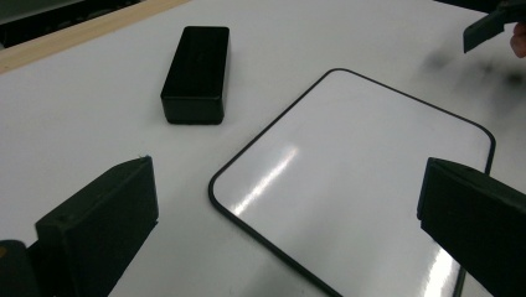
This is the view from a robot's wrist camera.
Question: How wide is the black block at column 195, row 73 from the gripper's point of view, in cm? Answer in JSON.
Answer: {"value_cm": 4.9}

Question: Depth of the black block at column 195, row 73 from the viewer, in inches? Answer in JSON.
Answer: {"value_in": 9.2}

